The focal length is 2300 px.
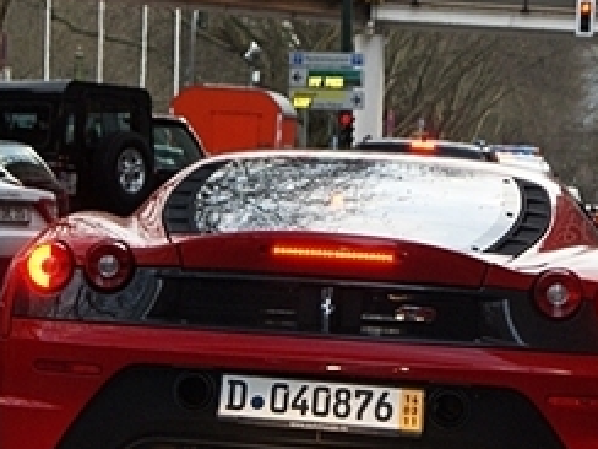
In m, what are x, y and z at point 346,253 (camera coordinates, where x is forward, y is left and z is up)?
(6.15, -0.13, -0.08)

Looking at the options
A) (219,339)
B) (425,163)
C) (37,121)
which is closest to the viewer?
(219,339)

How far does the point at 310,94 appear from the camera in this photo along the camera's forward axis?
50879mm

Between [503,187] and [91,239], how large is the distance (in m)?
1.49

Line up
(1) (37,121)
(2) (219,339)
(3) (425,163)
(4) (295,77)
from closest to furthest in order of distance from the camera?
(2) (219,339) → (3) (425,163) → (1) (37,121) → (4) (295,77)

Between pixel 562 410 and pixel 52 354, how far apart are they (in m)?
1.36

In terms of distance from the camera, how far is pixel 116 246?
6294 mm

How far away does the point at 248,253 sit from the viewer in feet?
20.3

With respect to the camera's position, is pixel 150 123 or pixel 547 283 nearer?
pixel 547 283

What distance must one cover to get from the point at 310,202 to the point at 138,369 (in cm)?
91

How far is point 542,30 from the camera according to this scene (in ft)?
224

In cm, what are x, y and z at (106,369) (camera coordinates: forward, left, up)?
(609, 51, -38)

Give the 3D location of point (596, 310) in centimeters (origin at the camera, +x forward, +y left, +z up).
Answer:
(613, -79, -23)

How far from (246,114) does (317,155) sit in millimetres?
44132

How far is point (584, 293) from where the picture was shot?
6125 millimetres

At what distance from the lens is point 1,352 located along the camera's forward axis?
6.30m

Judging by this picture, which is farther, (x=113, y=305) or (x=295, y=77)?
(x=295, y=77)

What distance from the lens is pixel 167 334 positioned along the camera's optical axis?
6096 millimetres

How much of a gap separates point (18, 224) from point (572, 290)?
1178 centimetres

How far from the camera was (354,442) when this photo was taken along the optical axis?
5911mm

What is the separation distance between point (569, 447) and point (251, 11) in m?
60.4

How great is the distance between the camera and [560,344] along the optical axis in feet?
19.8

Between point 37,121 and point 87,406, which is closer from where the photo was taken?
point 87,406
